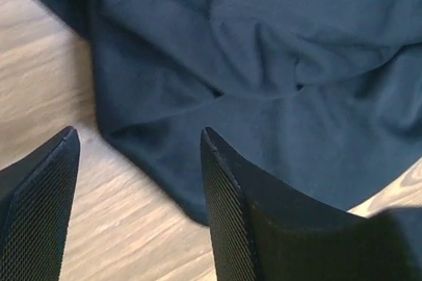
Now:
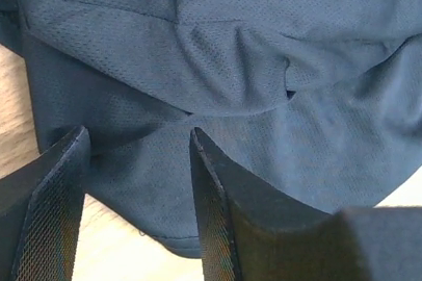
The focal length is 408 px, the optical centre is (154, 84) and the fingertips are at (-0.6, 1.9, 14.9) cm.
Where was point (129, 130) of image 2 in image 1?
[164, 105]
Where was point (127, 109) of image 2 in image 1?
[166, 87]
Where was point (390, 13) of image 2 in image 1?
[384, 24]
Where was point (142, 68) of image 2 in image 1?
[183, 48]
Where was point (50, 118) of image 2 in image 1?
[107, 88]
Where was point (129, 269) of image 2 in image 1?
[156, 232]
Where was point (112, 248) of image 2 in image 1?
[143, 211]
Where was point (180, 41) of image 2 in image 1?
[211, 31]
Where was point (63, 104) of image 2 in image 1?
[119, 77]
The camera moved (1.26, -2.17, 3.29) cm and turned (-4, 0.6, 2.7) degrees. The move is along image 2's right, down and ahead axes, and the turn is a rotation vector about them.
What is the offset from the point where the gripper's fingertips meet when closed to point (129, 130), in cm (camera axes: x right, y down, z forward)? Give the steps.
In image 1: (164, 105)
Lens distortion: small
Without the rotation = (164, 105) rotated by (4, -0.6, -2.7) degrees = (160, 76)
Shift in y = 76 − 130 = -54 px
Pixels from centre = 76 − 84 = -8 px
Depth = (focal length × move down − pixels from centre × move ahead) / shift = (408 × (-2.17) − (-8) × 3.29) / (-54) = (-885.36 − (-26.32)) / (-54) = -859.04 / (-54) = 15.9 cm
Right of the camera = (x − centre x) × depth / focal length = (129 − 154) × 15.9 / 408 = -1.0 cm
Down from the camera = (y − centre y) × depth / focal length = (130 − 84) × 15.9 / 408 = 1.8 cm
Offset = (right, down, depth) − fingertips = (-1.0, 1.8, 15.9) − (-0.6, 1.9, 14.9) = (-0.4, -0.1, 1.0) cm
Would the fingertips close on that exact spot? maybe
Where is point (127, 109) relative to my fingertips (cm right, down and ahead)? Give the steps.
In image 1: (166, 87)
Lens distortion: small
Without the rotation = (166, 87) rotated by (4, -0.6, -2.7) degrees = (161, 58)
Shift in y = 58 − 109 = -51 px
Pixels from centre = 58 − 84 = -26 px
Depth = (focal length × move down − pixels from centre × move ahead) / shift = (408 × (-2.17) − (-26) × 3.29) / (-51) = (-885.36 − (-85.54)) / (-51) = -799.82 / (-51) = 15.7 cm
Right of the camera = (x − centre x) × depth / focal length = (127 − 154) × 15.7 / 408 = -1.0 cm
Down from the camera = (y − centre y) × depth / focal length = (109 − 84) × 15.7 / 408 = 1.0 cm
Offset = (right, down, depth) − fingertips = (-1.0, 1.0, 15.7) − (-0.6, 1.9, 14.9) = (-0.4, -0.9, 0.8) cm
Would the fingertips close on that exact spot? maybe
